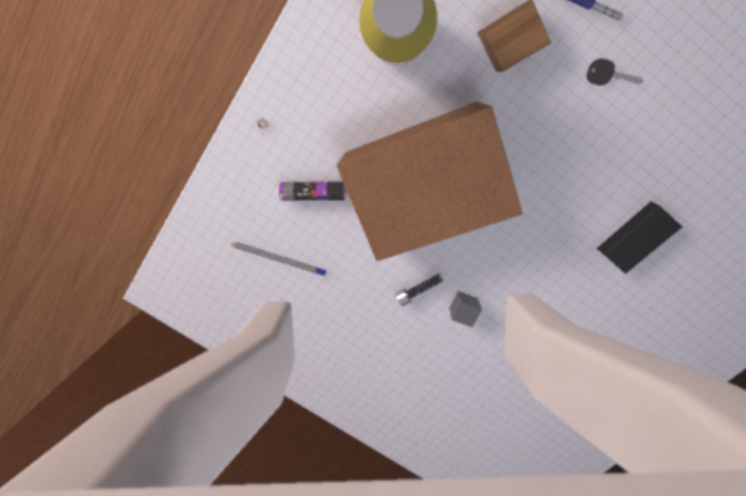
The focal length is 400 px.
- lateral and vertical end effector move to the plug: right: 0.187 m and up: 0.183 m
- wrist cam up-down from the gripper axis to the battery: up: 0.009 m
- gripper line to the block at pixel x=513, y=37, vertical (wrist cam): up: 0.150 m
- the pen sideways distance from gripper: left: 0.111 m
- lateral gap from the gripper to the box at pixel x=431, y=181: right: 0.050 m
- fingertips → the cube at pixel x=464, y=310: 0.348 m
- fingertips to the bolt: 0.342 m
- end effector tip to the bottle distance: 0.195 m
